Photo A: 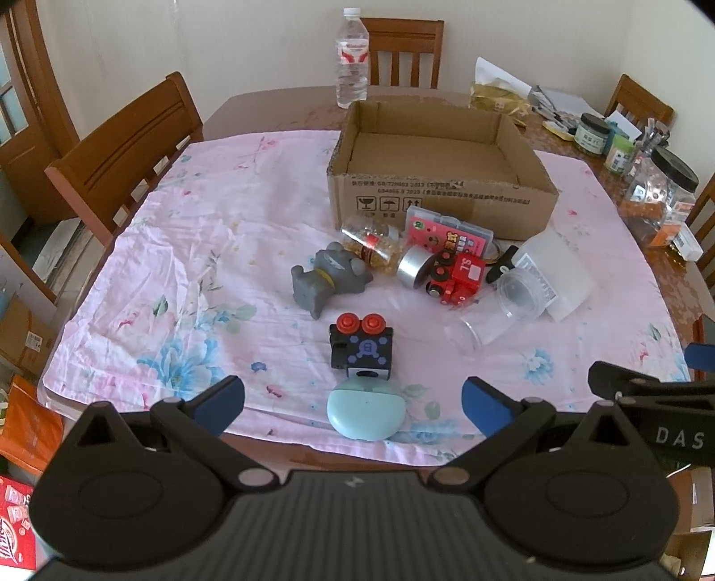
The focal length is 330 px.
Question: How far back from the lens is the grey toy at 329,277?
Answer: 11.7 in

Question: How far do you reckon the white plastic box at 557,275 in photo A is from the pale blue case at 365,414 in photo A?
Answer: 8.7 in

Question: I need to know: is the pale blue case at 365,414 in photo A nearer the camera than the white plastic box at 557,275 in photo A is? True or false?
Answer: true

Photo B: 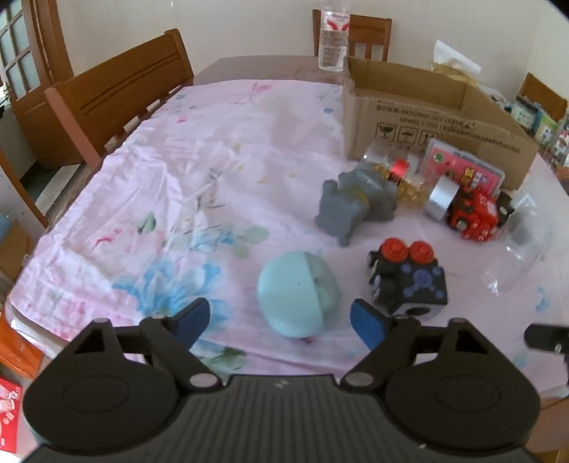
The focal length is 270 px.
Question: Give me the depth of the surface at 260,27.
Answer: 40.1 in

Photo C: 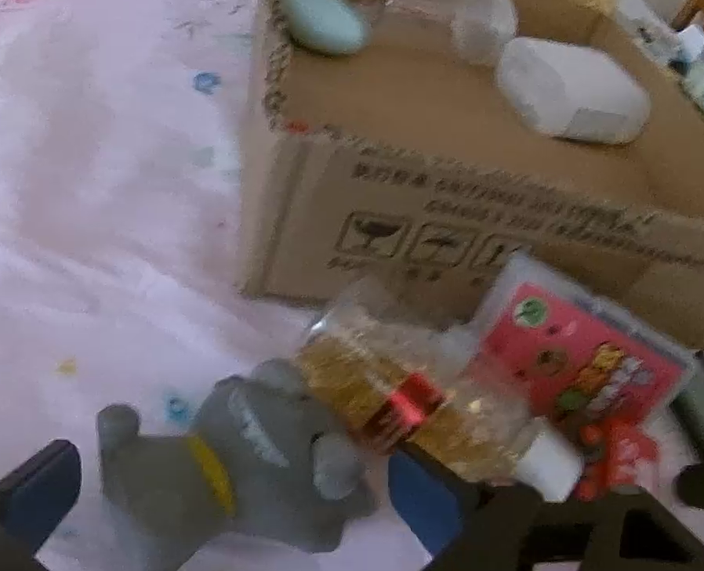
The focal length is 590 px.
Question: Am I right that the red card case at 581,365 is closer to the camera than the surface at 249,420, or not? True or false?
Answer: false

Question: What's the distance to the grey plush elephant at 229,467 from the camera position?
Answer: 5.2 in

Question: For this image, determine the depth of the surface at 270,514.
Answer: 5.1 in

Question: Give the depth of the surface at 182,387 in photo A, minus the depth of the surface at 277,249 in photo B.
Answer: 2.3 in

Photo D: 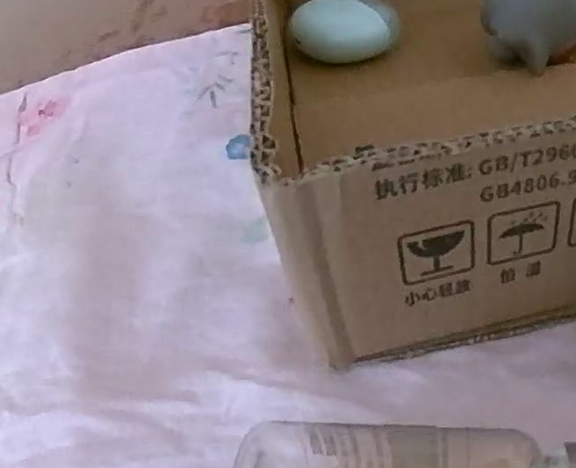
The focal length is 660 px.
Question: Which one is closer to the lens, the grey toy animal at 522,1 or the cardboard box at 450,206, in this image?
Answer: the cardboard box

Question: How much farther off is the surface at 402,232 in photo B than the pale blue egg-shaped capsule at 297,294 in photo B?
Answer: 2.4 in

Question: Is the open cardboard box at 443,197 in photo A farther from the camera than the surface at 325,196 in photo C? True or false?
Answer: true

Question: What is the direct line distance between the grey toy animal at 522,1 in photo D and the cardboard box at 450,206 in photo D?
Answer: 6.0 in

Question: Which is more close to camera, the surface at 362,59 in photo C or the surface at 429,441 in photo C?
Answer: the surface at 429,441 in photo C

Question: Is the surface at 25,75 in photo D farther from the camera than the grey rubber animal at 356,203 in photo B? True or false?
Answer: true

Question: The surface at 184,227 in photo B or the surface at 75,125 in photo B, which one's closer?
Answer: the surface at 184,227 in photo B

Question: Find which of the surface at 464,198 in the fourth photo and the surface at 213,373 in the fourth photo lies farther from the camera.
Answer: the surface at 213,373 in the fourth photo

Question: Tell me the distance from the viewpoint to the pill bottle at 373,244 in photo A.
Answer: 12.3 in

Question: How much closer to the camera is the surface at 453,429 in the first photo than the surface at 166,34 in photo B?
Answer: 8.2 in

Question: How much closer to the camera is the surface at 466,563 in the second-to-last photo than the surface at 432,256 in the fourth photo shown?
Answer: 3.7 in

